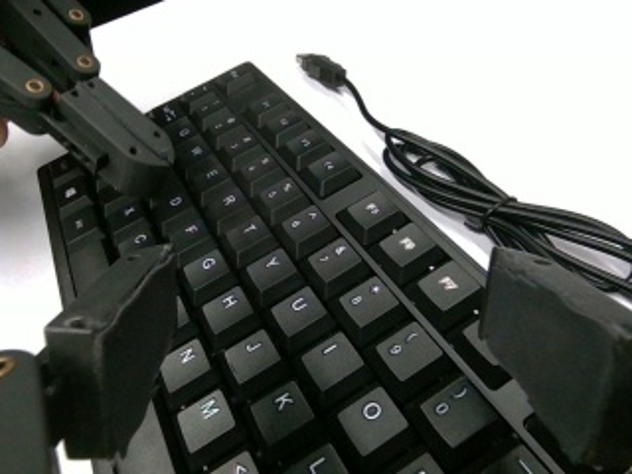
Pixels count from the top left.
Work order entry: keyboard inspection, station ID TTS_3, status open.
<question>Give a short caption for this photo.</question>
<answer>A black keyboard and its coiled cable lie on a white surface, with robot grippers close by.</answer>
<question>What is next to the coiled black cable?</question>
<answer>A black keyboard</answer>
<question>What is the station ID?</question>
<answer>The station ID is TTS_3.</answer>
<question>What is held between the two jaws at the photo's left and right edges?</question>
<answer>Nothing; they're open over the keyboard</answer>
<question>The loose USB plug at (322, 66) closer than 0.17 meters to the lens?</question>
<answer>no</answer>
